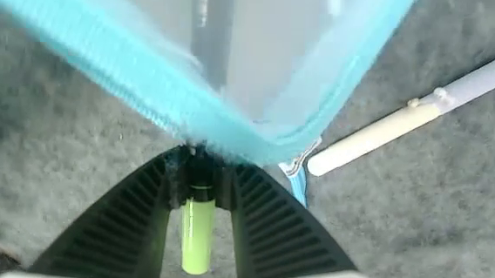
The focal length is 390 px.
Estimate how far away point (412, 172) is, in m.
0.23
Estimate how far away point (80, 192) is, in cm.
23.2
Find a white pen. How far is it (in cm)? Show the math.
Pixel: (413, 124)
Endpoints: (401, 108), (412, 130)
Apparent size = √((412 − 401)² + (130 − 108)²) = 25 px
Physical size ≈ 1.3 cm
Depth = focal length × physical size ÷ apparent size = 390 × 1.3 ÷ 25 = 20.3 cm
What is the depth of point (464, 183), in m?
0.23
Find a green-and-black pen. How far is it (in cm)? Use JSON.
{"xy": [197, 233], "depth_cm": 13.3}
